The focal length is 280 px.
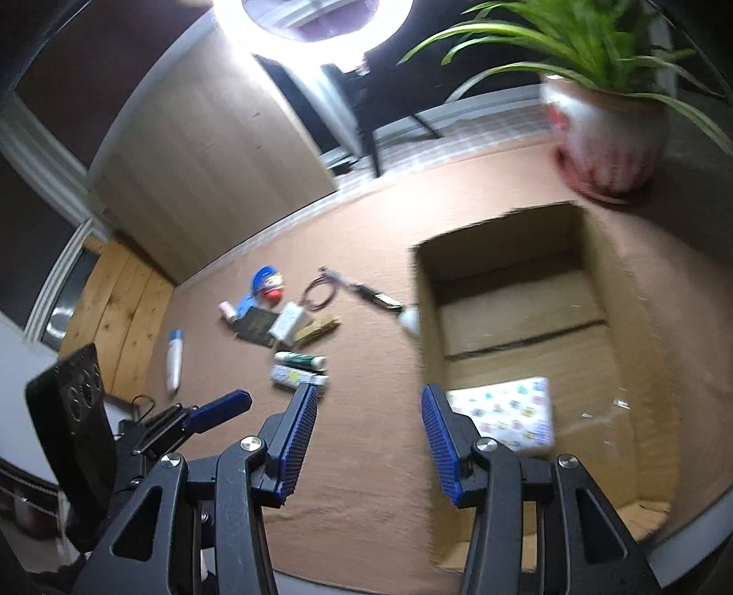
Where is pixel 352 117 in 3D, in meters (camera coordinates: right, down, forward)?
(-0.030, -0.397, 0.459)

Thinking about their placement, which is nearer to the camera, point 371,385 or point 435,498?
point 435,498

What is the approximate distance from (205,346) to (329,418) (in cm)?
32.1

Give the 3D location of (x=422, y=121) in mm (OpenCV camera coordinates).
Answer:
(97, -348, 406)

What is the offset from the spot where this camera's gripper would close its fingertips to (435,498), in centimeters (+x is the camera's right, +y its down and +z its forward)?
(4.1, 7.7, 1.8)

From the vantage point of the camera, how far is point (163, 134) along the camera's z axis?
0.36 m

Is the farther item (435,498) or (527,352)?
(527,352)

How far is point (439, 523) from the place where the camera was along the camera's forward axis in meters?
0.14

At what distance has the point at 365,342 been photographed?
30.0 centimetres

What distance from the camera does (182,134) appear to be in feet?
1.23

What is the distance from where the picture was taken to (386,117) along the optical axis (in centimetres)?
42.6

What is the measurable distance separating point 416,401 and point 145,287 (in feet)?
2.62

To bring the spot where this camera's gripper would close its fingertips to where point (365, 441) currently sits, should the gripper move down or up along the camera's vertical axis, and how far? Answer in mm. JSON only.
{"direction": "down", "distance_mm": 80}

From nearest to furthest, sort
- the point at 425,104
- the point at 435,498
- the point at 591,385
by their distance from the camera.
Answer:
the point at 435,498 < the point at 591,385 < the point at 425,104

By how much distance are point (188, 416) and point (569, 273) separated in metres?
0.35

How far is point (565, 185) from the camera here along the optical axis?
26.3 centimetres

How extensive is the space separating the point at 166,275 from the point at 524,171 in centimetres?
91.1

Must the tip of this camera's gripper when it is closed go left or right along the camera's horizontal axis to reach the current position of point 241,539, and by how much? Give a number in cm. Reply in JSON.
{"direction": "left", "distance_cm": 2.8}

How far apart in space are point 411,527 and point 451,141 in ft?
1.80

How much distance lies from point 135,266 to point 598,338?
3.243 feet

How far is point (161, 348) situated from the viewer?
1.872 ft

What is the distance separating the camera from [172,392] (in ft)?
1.43

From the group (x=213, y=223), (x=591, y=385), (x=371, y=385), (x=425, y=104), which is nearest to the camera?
(x=591, y=385)

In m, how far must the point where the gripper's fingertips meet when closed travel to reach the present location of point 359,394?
0.15

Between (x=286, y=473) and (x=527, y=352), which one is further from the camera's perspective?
(x=527, y=352)

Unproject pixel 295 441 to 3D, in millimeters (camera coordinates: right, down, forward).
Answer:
(-23, 40, 82)

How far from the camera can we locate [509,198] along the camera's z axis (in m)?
0.30
